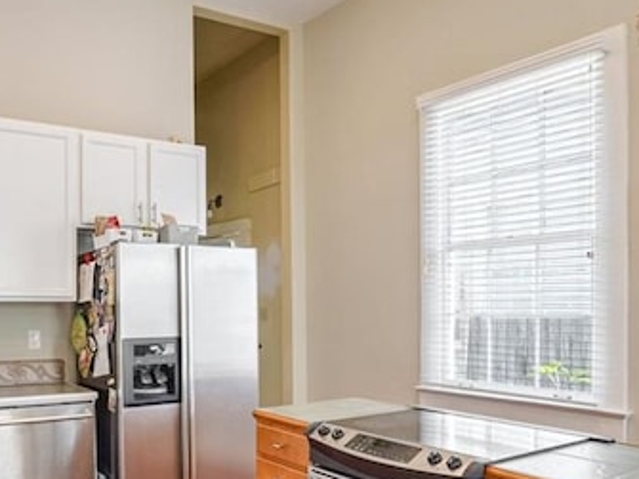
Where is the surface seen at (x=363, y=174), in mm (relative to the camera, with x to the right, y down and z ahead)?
(273, -424, 4353)

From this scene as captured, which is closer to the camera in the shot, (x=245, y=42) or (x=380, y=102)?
(x=380, y=102)

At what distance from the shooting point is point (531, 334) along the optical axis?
3.33m

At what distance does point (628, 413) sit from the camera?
2.90m

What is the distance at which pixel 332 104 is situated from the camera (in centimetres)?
464

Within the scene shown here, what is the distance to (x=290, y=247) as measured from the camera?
15.7ft

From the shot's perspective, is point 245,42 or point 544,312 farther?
point 245,42

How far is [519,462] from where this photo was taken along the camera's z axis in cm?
184

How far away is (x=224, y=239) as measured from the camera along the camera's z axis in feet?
18.6

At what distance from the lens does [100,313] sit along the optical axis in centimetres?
331

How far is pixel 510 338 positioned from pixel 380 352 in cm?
92

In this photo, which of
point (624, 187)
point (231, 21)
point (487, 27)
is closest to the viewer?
point (624, 187)

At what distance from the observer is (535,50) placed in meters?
3.42

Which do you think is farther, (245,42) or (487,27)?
(245,42)

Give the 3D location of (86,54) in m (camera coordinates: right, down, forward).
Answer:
(-1.52, -1.20, 4.00)

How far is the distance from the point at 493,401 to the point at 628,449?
1.42 metres

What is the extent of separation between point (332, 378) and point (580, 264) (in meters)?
1.92

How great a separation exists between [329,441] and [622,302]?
1.55 m

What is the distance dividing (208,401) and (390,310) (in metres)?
1.30

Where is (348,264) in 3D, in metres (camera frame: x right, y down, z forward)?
(0.18, 0.18, 4.41)

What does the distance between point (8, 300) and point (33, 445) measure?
83 centimetres

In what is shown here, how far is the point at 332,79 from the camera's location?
4.66m

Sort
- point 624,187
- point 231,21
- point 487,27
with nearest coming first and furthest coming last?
1. point 624,187
2. point 487,27
3. point 231,21
